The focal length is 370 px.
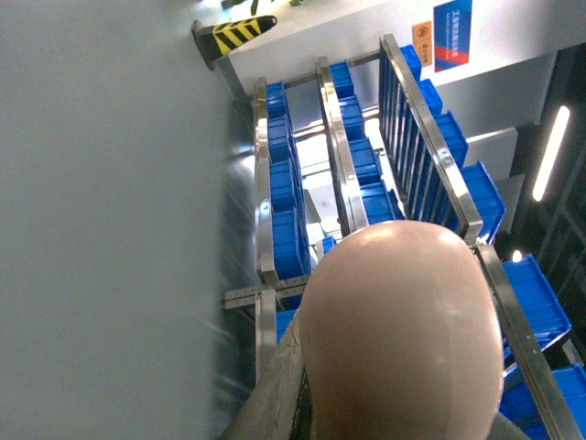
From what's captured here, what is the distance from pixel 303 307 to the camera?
0.267ft

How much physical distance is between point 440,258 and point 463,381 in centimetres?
2.3

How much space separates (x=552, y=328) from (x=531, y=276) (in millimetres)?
236

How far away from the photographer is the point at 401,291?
0.228ft

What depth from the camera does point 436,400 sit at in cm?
6.4

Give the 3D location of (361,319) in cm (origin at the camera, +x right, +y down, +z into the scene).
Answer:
(1.1, 1.7, 6.9)

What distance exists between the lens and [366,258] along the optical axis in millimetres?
75

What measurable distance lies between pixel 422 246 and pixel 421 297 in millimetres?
11

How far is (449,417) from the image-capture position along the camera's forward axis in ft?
0.207

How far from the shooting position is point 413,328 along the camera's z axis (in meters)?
0.067

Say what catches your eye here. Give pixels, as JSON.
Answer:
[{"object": "shelf", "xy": [265, 210]}, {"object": "handle", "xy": [236, 36]}]

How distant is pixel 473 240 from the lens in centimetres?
186.5

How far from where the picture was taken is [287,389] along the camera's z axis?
0.254 ft

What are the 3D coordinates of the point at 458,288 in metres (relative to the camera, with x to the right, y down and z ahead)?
(0.030, 0.011, 0.070)

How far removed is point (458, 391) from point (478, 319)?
0.55 inches
